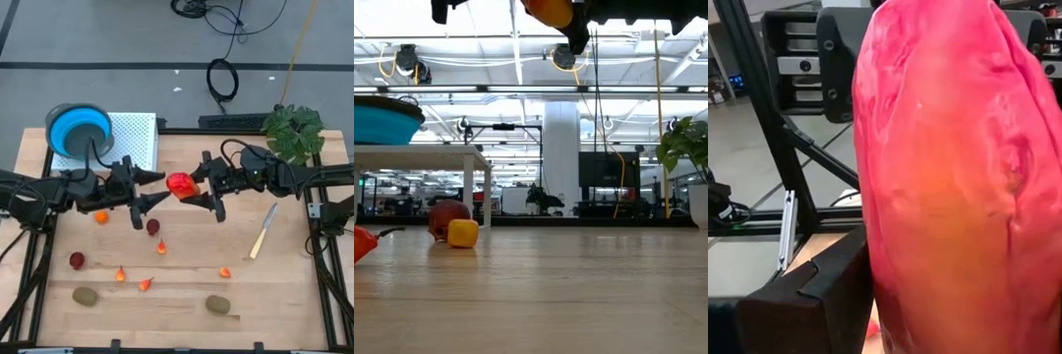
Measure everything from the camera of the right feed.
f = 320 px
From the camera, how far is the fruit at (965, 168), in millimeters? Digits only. 65
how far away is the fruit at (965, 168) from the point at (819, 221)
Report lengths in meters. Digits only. 0.654
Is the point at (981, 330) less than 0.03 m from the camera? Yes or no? no
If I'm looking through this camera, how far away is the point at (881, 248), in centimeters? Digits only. 7.6
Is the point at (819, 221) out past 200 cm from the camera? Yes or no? no
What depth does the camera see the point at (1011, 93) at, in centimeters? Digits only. 6.7
